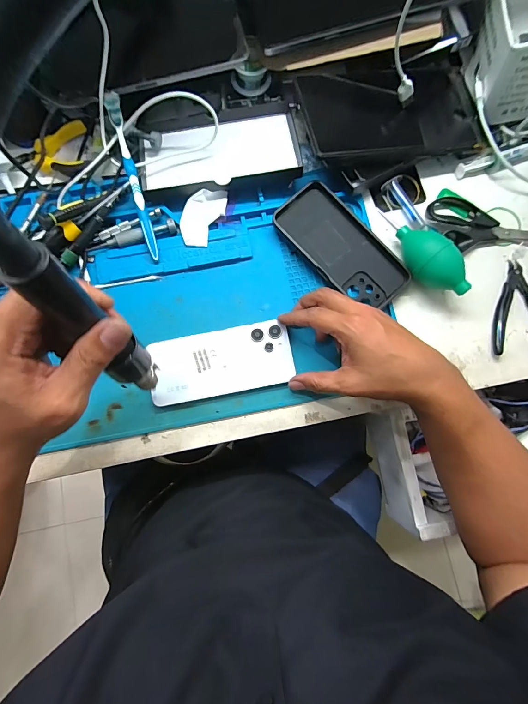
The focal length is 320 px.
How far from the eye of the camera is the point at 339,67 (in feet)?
1.481

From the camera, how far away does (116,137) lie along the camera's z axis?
1.240 ft

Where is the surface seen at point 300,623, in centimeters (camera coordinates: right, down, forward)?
(2.5, 18.6, 20.4)

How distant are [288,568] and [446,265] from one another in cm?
34.7

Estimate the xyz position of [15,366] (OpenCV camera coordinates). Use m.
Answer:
(-0.153, 0.010, 0.188)

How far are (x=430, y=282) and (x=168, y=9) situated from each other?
19.43 inches

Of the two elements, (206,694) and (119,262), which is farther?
(119,262)

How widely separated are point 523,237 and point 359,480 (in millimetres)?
404

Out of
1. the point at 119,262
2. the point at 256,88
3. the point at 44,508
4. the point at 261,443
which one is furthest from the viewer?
the point at 44,508

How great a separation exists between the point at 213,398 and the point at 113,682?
0.784 ft

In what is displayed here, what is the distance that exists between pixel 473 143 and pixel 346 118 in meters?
0.170

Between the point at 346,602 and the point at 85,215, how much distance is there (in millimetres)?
458

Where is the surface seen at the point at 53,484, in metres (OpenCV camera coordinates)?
(-0.708, 0.448, 1.007)

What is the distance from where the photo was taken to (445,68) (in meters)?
0.451

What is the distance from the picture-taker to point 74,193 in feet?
1.299

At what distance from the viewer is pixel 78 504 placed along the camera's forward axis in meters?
1.033

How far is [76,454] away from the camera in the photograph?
1.127ft

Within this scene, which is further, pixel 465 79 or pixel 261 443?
pixel 261 443

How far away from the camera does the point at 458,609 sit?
23.1cm

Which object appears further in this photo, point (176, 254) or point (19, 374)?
point (176, 254)

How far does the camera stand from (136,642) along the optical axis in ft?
0.630

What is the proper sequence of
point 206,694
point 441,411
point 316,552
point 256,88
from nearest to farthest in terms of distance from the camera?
1. point 206,694
2. point 316,552
3. point 441,411
4. point 256,88

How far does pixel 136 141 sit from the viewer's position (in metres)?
0.414
